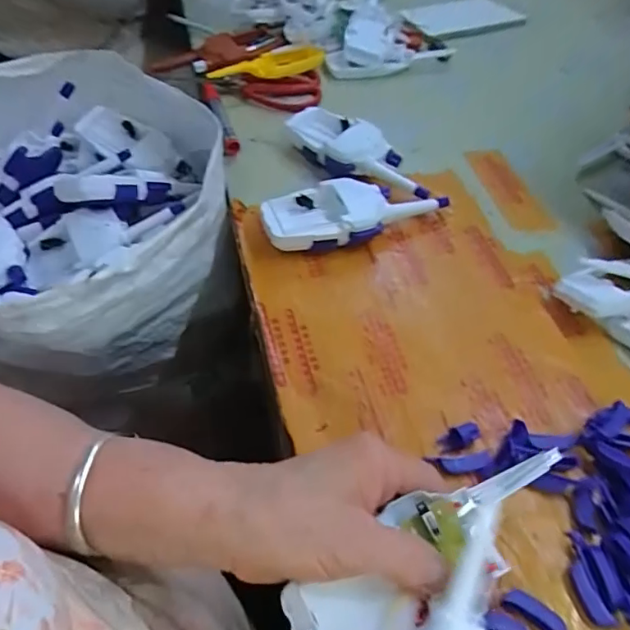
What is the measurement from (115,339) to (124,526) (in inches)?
8.67

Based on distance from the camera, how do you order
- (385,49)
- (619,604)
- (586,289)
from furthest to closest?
(385,49) → (586,289) → (619,604)

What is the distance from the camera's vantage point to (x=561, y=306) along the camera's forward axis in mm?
413

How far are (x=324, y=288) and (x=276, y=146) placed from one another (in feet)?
0.664

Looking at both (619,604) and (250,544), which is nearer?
(250,544)

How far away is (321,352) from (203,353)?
22.1 cm

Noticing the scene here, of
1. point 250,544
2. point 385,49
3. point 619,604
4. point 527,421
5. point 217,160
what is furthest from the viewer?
point 385,49

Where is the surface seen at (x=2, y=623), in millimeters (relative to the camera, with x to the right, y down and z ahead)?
(-100, 99, 166)

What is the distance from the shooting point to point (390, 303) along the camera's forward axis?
1.371 ft

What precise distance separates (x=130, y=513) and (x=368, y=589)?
0.120 meters

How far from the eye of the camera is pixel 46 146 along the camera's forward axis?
20.32 inches

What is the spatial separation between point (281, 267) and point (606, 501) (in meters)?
0.292

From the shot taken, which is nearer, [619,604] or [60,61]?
[619,604]

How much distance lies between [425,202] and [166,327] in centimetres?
26.7

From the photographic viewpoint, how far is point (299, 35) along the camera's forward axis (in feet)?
2.146

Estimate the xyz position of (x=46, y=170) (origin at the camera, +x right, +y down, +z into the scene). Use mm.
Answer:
(-270, -146, 521)

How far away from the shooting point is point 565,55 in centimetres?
75.2

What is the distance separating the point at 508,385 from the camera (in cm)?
37.2

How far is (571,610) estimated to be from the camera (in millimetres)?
277

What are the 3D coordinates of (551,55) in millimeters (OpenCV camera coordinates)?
(342, -375, 750)

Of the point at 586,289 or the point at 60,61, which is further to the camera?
the point at 60,61

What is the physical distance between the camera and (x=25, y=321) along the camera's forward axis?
36.7cm

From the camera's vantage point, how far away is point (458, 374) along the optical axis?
0.376m
